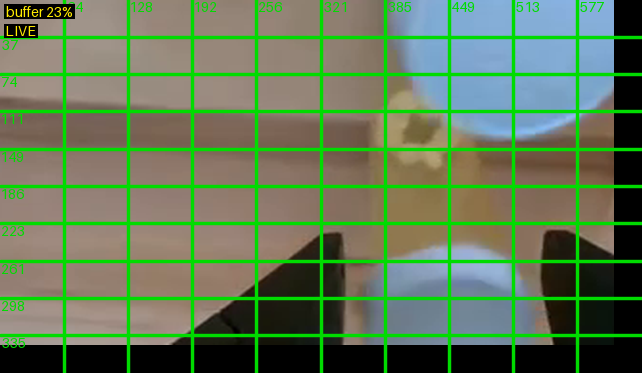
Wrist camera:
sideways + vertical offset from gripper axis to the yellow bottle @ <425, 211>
Left 0.5 cm, up 0.9 cm.
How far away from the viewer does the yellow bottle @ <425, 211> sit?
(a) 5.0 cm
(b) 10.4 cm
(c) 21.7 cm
(b) 10.4 cm
